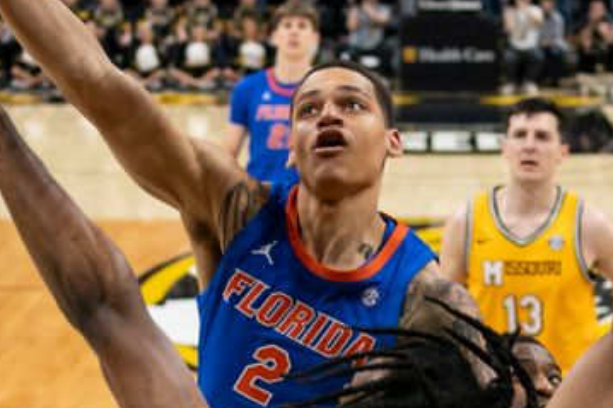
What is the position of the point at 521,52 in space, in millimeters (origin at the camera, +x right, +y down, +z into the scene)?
(2096, -1479, 16070)

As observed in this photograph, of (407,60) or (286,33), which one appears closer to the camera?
(286,33)

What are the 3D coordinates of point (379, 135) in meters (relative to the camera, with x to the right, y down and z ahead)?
(0.15, -0.14, 3.40)

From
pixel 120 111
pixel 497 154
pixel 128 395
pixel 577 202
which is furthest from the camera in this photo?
pixel 497 154

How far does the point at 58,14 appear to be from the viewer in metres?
2.84

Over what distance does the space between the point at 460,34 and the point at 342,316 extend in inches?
472

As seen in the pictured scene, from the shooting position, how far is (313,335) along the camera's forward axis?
10.9 ft

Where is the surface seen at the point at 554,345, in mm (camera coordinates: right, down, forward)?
(808, 461, 5437)

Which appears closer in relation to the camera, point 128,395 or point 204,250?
point 128,395

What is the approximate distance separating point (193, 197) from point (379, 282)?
0.43 meters

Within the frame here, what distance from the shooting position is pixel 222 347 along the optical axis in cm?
335

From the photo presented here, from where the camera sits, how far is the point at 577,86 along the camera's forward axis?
1626cm

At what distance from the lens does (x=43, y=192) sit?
2259 millimetres

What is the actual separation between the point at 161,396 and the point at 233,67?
14.4 m

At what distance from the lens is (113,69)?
9.97 feet

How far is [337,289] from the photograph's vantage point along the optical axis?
3.37m

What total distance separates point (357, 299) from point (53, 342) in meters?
4.62

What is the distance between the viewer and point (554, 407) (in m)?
2.25

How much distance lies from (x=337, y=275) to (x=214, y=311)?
26cm

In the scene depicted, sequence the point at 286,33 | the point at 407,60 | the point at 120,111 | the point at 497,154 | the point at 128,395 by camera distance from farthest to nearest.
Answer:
the point at 407,60, the point at 497,154, the point at 286,33, the point at 120,111, the point at 128,395

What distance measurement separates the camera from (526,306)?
18.1 ft

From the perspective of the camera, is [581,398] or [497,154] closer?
[581,398]

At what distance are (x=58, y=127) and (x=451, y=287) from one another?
10.9m
